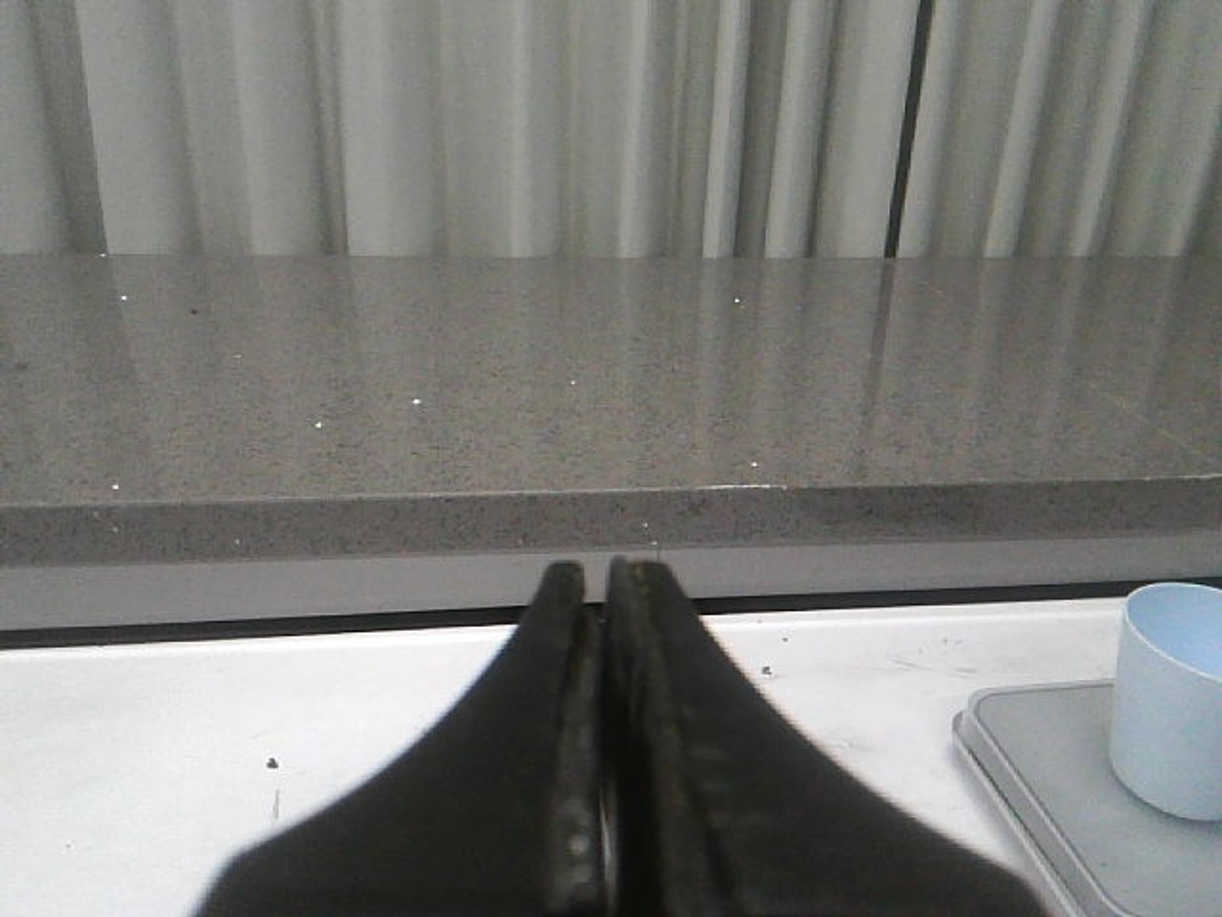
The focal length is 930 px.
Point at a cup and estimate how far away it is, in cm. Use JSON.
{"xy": [1169, 702], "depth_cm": 39.5}
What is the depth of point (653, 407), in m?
0.71
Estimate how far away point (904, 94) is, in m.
1.19
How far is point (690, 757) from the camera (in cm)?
7.5
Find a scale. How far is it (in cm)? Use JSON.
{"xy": [1041, 784], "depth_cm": 43.6}
